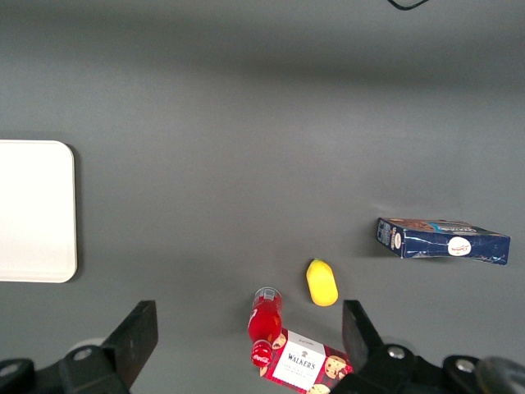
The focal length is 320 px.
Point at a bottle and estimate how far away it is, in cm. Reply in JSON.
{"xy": [265, 324], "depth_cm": 46.7}
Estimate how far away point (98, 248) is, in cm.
59.0
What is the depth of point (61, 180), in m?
0.577
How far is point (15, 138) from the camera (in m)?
0.574
